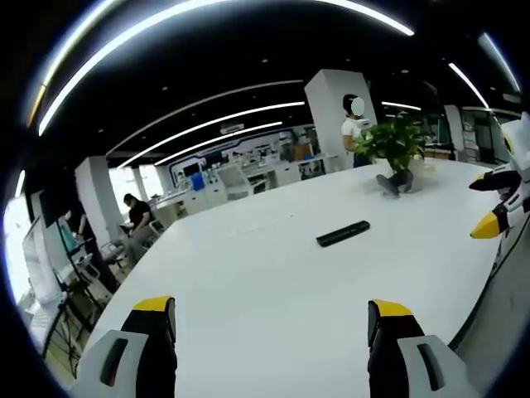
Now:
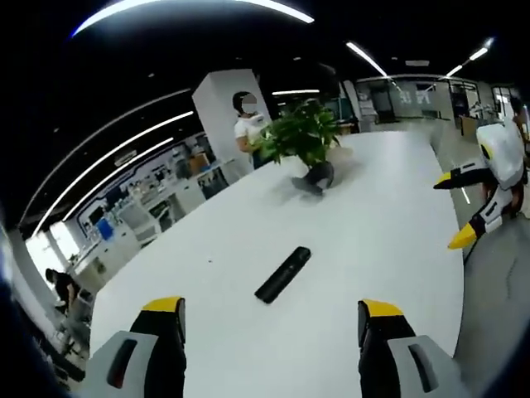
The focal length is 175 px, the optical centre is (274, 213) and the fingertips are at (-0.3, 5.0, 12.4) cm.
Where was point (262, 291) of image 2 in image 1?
[322, 238]
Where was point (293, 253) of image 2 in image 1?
[357, 223]
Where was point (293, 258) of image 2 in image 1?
[355, 226]
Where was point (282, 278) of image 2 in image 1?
[342, 235]
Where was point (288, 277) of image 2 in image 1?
[347, 235]
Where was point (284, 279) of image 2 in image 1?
[343, 235]
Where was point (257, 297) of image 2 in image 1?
[317, 241]
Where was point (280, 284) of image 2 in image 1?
[338, 238]
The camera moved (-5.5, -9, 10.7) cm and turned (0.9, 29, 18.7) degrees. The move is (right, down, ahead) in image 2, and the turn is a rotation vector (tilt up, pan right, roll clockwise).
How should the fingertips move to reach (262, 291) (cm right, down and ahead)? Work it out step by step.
Same point in image 1: (322, 238)
Lens distortion: too large to triangulate
Depth ≈ 31.6 cm
Right of the camera ≈ -2.3 cm
Down from the camera ≈ 15.2 cm
Offset = (right, down, depth) - fingertips = (-2.3, 15.2, 31.6) - (-0.3, 5.0, 12.4) = (-2.0, 10.2, 19.2) cm
Between the fingers? no
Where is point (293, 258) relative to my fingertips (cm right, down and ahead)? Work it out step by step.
Same point in image 1: (355, 226)
Lens distortion: too large to triangulate
Depth ≈ 36.6 cm
Right of the camera ≈ 4.2 cm
Down from the camera ≈ 9.7 cm
Offset = (right, down, depth) - fingertips = (4.2, 9.7, 36.6) - (-0.3, 5.0, 12.4) = (4.5, 4.7, 24.2) cm
Between the fingers? no
